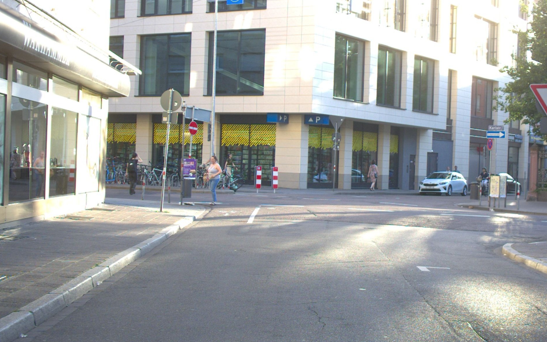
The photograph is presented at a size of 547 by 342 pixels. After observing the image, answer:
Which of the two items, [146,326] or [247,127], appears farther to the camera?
[247,127]

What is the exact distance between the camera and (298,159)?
5114cm

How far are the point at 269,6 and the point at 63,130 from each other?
28639 mm

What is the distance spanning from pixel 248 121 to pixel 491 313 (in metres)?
43.3

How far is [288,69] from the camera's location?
5000 centimetres

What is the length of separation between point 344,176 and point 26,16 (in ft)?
116

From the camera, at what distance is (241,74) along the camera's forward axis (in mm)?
78200

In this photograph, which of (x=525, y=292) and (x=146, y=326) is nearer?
(x=146, y=326)

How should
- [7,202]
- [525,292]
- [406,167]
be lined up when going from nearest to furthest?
[525,292] < [7,202] < [406,167]

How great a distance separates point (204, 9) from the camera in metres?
52.8

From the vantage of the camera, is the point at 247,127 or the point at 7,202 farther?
the point at 247,127

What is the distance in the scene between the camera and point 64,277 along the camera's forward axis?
1162 centimetres

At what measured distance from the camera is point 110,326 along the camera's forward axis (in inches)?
354

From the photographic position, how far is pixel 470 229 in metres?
24.5

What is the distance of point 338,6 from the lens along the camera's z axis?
4994cm

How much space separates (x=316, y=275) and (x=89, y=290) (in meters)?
3.12

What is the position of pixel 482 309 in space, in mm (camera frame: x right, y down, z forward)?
(2202, 1445, 10487)

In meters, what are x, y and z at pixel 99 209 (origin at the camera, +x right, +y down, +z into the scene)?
(-4.36, 0.97, 24.91)

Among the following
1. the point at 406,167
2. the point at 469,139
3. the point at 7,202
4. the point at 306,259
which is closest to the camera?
the point at 306,259

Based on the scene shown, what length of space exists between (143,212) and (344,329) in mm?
16163

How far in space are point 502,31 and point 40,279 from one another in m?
68.1

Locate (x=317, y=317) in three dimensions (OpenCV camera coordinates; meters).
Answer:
(0.42, 1.38, 9.47)

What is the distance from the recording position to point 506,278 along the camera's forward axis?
13.7 m
